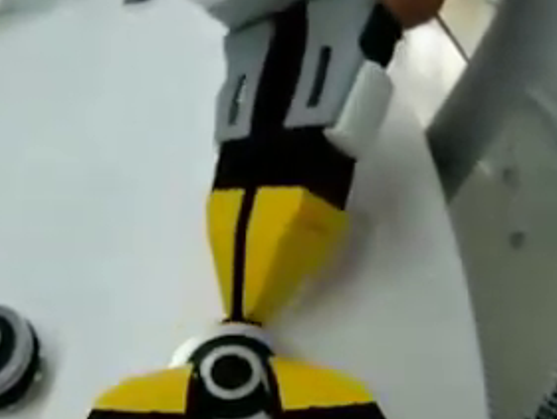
The distance from the camera to pixel (163, 199) is 215 mm.
Pixel (500, 338) sits 174 mm from the camera.
Along the camera's viewing axis, pixel (486, 241) is 217 mm out.
